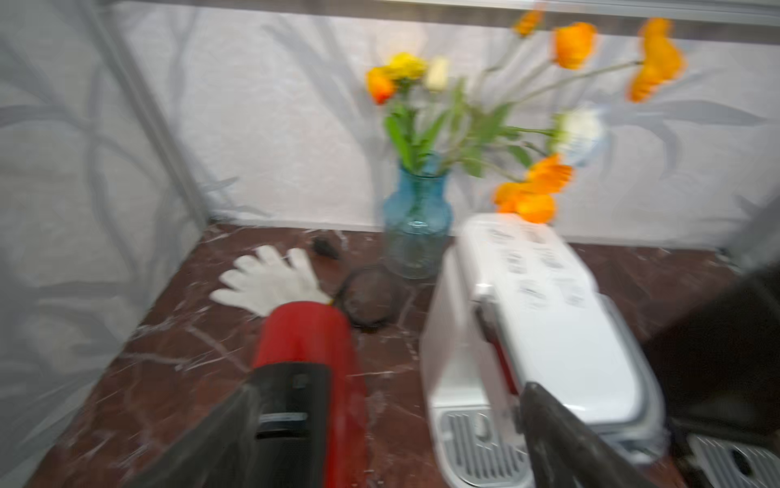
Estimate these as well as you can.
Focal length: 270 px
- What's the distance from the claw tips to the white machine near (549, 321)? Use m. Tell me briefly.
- Roughly 0.150 m.
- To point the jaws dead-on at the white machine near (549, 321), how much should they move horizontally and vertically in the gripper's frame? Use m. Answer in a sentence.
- You'd move 0.114 m right and 0.046 m down.
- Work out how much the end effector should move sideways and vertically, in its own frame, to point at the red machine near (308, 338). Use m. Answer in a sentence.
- Move 0.066 m left and 0.079 m down.
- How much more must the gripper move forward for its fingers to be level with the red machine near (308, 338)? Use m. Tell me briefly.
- Roughly 0.105 m ahead of the tips.
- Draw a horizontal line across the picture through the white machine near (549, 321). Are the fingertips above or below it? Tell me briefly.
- In the picture, the fingertips are below the white machine near (549, 321).
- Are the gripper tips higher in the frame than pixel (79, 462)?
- Yes.
